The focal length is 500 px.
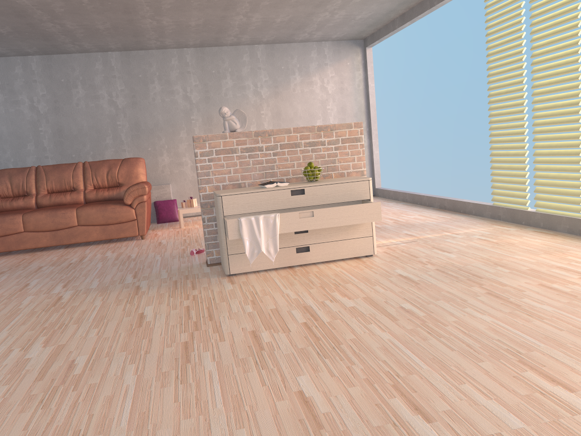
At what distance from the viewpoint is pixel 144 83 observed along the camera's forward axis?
7.27 metres

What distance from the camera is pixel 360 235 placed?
152 inches

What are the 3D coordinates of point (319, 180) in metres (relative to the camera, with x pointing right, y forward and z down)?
(0.23, 4.03, -0.30)

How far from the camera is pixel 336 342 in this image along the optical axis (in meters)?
2.28

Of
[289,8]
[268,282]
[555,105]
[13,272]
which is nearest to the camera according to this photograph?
[268,282]

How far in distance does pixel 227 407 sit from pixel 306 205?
2.13 m

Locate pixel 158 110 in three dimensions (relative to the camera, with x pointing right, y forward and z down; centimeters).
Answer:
(-194, 735, -157)

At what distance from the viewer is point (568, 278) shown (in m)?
2.91

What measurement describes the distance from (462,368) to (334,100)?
6447mm

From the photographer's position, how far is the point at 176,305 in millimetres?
3083

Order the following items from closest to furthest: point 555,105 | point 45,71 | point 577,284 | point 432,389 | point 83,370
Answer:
point 432,389 < point 83,370 < point 577,284 < point 555,105 < point 45,71

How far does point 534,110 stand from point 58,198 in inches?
208

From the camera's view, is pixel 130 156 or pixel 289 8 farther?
pixel 130 156

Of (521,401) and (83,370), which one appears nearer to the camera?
(521,401)

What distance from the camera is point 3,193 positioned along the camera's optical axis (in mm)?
6096

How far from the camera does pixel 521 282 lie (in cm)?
292

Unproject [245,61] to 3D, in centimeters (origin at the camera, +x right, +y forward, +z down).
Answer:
(-68, 754, -235)

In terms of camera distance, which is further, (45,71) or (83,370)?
(45,71)

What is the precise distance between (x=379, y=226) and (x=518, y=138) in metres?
1.56

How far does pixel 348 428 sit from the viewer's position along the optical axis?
1.58m

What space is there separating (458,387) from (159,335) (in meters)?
1.50

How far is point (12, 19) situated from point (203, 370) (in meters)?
4.83

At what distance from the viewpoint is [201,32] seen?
6.50 m
